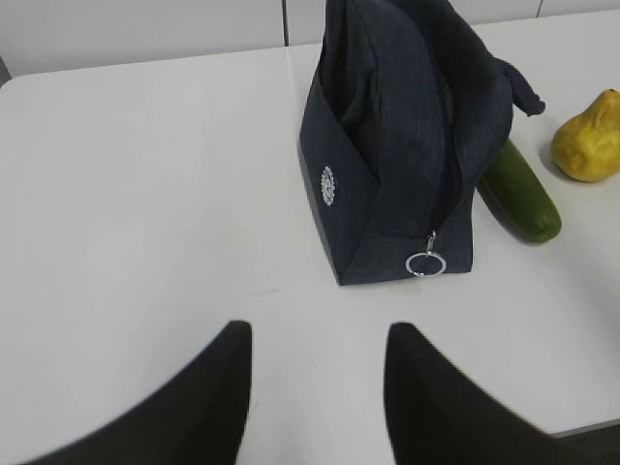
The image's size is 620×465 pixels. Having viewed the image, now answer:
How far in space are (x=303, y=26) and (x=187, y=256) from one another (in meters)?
0.393

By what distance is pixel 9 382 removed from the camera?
0.335 m

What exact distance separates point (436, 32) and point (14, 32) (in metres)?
0.535

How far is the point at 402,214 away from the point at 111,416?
0.236m

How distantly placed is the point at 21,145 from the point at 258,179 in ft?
0.856

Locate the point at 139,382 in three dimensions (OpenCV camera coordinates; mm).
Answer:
(-118, 115, 333)

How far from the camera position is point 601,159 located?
0.434 meters

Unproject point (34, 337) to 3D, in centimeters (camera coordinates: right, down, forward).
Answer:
(-20.5, 9.0, 35.8)

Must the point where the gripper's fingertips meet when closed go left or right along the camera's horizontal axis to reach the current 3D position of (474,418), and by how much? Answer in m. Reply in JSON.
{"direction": "right", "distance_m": 0.023}

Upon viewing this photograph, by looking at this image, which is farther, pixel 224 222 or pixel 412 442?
pixel 224 222

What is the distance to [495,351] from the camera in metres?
0.343

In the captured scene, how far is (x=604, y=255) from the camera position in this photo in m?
0.399

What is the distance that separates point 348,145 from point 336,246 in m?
0.080

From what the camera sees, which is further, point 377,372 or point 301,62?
point 301,62

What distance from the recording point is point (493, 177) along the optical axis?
0.433 m

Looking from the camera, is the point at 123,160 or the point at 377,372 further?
the point at 123,160

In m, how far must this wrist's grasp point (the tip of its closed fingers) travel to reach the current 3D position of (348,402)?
0.221

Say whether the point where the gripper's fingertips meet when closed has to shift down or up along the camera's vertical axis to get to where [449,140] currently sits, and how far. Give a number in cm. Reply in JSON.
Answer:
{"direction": "up", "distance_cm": 8.4}

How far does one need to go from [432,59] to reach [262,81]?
300mm

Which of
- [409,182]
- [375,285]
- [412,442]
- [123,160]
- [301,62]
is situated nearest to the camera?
[412,442]

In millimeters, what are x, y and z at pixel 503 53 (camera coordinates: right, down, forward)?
(250, -211, 622)

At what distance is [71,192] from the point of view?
18.17 inches

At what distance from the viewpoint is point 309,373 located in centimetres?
33.5

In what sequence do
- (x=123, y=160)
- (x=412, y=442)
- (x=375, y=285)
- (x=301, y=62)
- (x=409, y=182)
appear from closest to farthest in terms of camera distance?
(x=412, y=442) → (x=409, y=182) → (x=375, y=285) → (x=123, y=160) → (x=301, y=62)

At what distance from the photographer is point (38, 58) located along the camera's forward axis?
0.627 m

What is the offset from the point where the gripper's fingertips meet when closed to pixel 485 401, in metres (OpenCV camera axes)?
(0.027, -0.004, -0.038)

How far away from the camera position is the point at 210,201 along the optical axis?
450 millimetres
